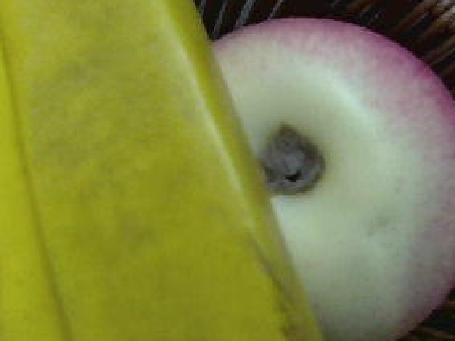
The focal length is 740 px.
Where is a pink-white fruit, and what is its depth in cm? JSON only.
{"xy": [360, 137], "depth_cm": 14.6}
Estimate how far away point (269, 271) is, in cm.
11.4
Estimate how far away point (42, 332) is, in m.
0.12
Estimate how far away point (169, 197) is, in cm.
11.5
